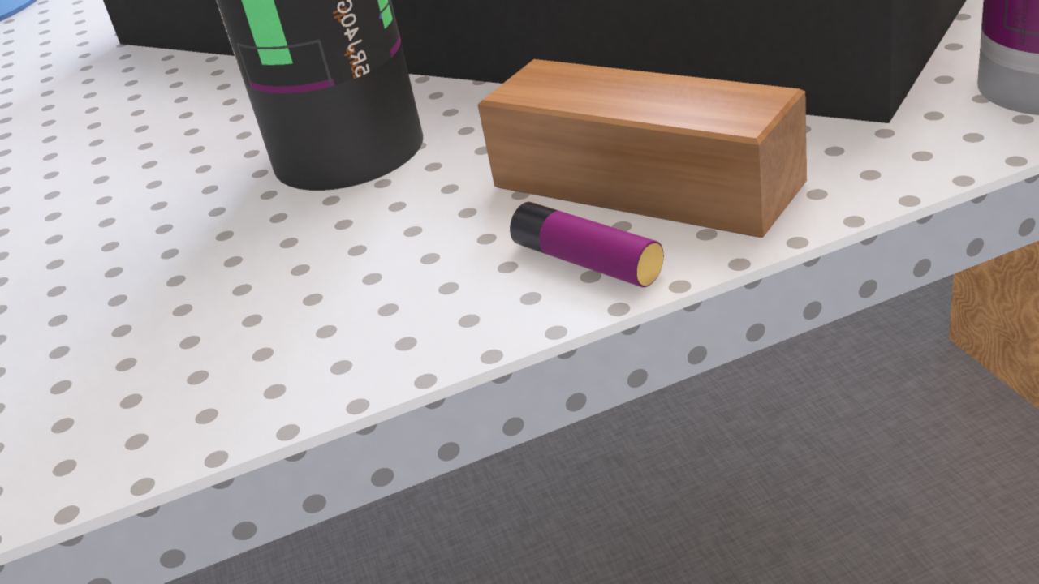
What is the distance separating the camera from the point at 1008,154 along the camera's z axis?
1.162 ft

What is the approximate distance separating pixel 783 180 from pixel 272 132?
0.607 feet

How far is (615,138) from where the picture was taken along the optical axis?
34.7 cm

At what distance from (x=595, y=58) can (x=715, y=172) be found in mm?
117

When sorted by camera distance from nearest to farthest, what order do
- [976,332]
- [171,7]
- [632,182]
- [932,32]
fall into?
[632,182] < [932,32] < [171,7] < [976,332]

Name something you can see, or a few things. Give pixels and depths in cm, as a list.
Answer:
- block [649,143]: 34.0 cm

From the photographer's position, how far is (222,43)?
0.541 m

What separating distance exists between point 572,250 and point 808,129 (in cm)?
11.1

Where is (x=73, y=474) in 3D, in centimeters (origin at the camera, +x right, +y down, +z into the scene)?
(-12.1, 5.0, 30.1)

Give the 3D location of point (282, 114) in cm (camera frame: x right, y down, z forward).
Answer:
(-8.5, -6.3, 39.6)

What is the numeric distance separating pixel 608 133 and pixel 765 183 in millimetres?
52

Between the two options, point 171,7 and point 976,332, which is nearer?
point 171,7

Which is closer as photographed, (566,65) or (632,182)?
(632,182)

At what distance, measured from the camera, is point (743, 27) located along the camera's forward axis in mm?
391

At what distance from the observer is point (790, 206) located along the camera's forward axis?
0.351 m

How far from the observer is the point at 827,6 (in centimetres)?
37.0

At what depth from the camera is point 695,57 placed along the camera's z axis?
408 millimetres

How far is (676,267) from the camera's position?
0.334m
